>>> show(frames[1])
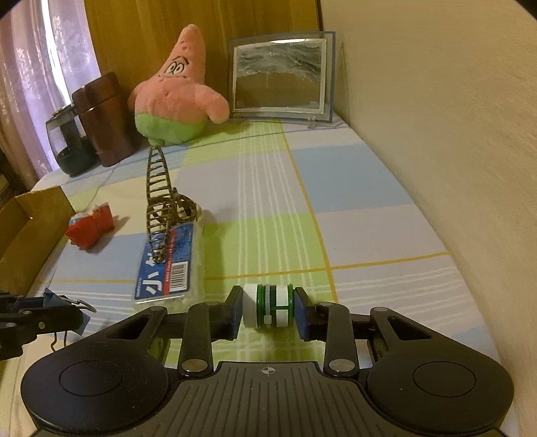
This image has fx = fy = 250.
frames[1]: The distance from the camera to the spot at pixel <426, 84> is seventeen centimetres.
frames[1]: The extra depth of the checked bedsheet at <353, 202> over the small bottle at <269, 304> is twelve centimetres.
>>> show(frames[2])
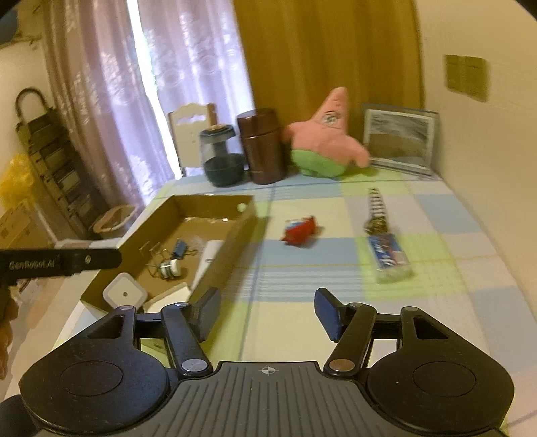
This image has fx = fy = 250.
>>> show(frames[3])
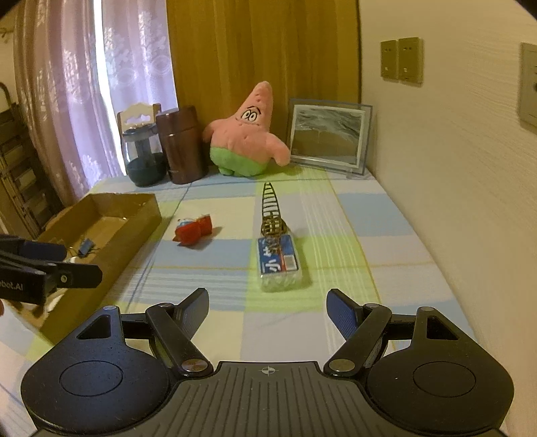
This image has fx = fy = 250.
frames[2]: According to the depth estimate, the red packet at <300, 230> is forty-four centimetres from the camera.
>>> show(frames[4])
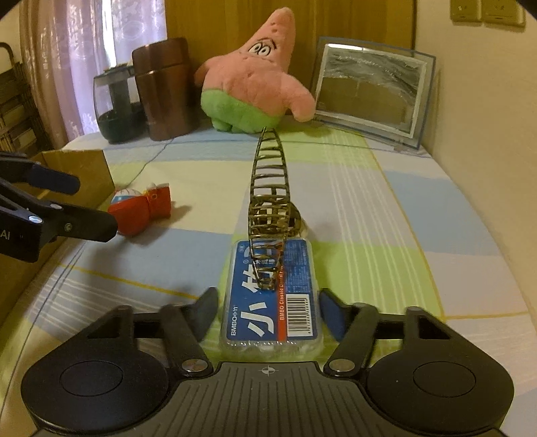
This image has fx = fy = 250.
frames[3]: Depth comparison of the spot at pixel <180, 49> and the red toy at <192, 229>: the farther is the spot at pixel <180, 49>.
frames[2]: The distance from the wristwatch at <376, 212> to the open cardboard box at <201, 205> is thirty-eight centimetres.
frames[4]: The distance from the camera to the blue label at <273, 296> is fourteen centimetres.
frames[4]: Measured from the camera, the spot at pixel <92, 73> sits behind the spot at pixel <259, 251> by ninety centimetres.
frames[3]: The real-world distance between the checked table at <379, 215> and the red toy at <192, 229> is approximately thirty-four centimetres.
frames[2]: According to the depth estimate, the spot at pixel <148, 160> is one hundred sixty-eight centimetres from the camera.
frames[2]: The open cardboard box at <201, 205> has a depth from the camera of fifty-seven centimetres.
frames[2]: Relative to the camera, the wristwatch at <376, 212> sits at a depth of thirty-eight centimetres.
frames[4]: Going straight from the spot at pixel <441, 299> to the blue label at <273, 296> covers fourteen centimetres.
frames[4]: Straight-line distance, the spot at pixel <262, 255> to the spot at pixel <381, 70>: thirty-eight centimetres.
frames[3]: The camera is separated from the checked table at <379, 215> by forty-four centimetres.
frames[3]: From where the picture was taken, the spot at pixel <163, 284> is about thirty-five centimetres away.
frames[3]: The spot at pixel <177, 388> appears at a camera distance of five centimetres.
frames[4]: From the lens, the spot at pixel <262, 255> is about sixteen centimetres away.
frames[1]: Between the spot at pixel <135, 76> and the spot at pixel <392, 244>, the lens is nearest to the spot at pixel <392, 244>.
